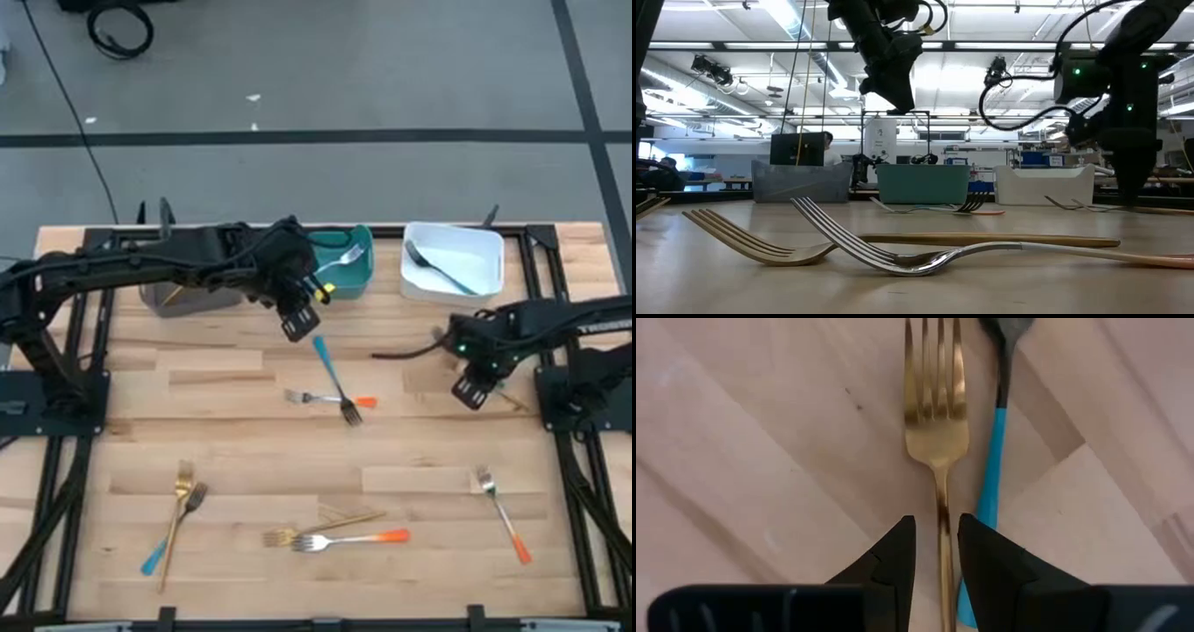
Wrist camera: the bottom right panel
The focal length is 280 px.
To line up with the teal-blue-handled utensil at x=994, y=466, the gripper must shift right.
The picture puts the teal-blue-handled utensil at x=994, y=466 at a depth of 107 millimetres.
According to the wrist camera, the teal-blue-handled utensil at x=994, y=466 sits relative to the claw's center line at 21 millimetres up.
